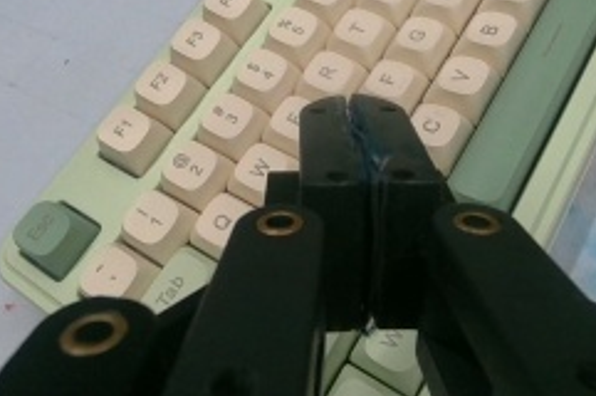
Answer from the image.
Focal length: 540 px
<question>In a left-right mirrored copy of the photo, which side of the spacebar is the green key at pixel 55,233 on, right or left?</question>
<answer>right</answer>
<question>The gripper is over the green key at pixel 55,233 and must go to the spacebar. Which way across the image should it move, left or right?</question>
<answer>right</answer>
